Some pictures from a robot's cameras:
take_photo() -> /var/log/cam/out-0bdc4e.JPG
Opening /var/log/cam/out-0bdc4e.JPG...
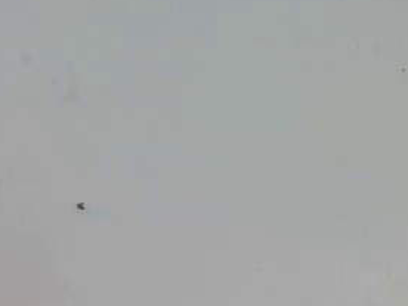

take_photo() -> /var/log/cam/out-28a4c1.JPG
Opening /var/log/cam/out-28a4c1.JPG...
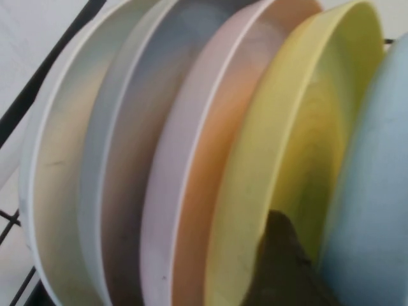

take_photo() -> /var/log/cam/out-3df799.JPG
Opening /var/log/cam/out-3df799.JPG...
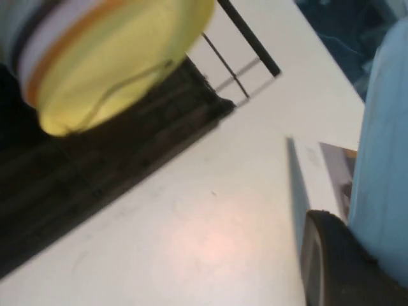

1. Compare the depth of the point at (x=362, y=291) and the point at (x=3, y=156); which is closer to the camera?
the point at (x=362, y=291)
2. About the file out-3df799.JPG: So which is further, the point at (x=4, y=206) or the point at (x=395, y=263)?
the point at (x=4, y=206)
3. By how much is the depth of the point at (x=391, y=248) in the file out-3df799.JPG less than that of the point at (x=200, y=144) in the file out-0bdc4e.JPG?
218 mm
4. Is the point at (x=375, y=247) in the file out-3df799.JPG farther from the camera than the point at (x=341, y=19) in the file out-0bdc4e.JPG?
no
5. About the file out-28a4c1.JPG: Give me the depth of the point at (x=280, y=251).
86 mm
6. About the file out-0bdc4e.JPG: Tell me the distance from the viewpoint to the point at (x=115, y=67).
342 mm
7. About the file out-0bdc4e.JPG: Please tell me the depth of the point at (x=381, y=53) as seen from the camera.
348 mm
